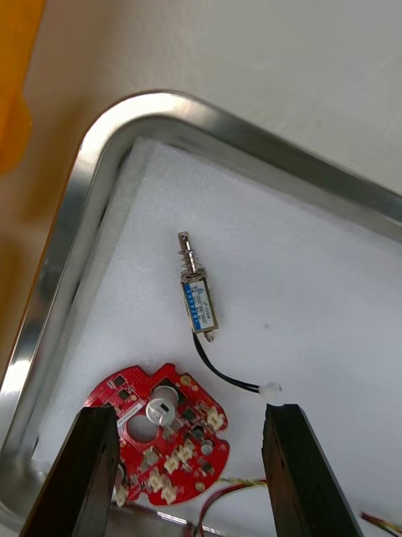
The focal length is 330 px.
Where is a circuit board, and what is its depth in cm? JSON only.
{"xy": [188, 457], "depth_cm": 18.9}
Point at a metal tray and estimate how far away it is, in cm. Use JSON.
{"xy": [33, 367], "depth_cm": 16.6}
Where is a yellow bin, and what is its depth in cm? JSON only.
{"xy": [18, 25], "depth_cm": 15.2}
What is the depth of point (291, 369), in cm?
19.7
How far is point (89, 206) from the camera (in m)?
0.147
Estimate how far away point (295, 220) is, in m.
0.175
